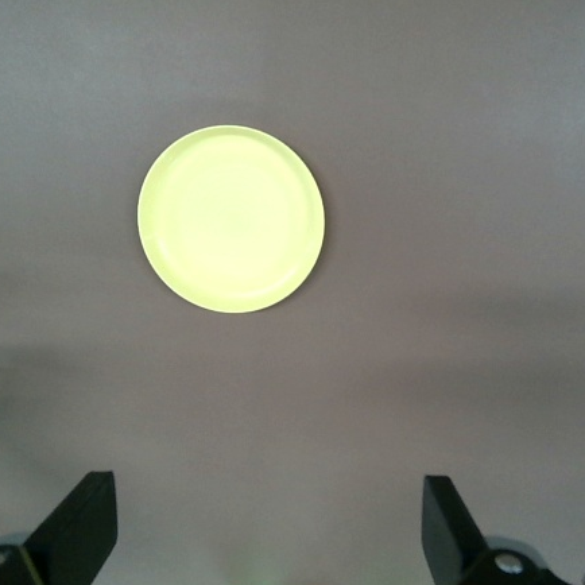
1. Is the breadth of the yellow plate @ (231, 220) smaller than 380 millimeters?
yes
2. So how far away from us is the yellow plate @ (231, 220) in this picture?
Roughly 0.531 meters.
